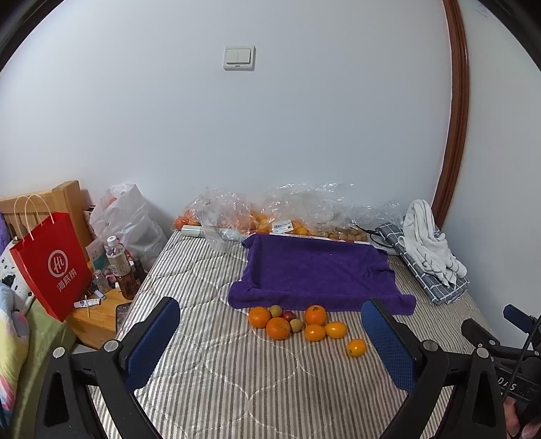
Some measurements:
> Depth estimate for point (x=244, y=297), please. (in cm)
38.3 centimeters.
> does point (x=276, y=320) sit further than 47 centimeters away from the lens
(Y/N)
N.
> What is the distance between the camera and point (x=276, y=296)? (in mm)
387 millimeters.
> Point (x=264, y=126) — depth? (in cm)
60.6 centimeters.
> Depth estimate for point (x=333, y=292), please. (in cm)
44.0 centimeters.
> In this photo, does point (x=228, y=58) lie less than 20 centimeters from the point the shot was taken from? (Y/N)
N.
